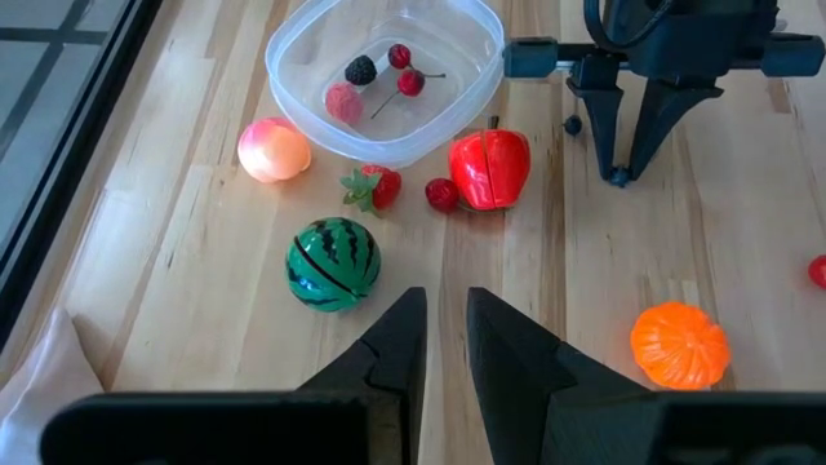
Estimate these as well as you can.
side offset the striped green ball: left 2.4 inches
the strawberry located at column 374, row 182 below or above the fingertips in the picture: above
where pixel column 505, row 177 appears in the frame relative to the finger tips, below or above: above
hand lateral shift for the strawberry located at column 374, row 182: left 1.6 inches
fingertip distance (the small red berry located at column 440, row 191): 8.0 inches
